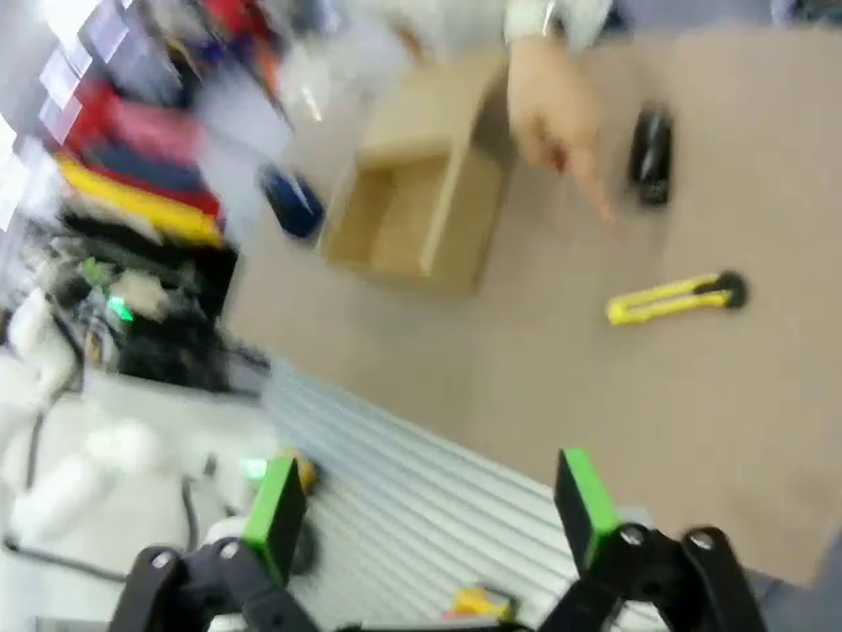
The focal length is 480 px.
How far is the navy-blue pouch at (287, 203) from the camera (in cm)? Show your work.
Physical span ≈ 8.7 cm
Opposite edges: (273, 211), (313, 190)
Apparent span = √((313 - 273)² + (211 - 190)²) = 45 px
Depth = focal length · physical span / apparent span = 480 · 8.7 / 45 = 92.8 cm
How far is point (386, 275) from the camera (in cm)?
64.3
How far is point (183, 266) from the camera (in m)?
1.932
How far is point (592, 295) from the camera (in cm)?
49.3
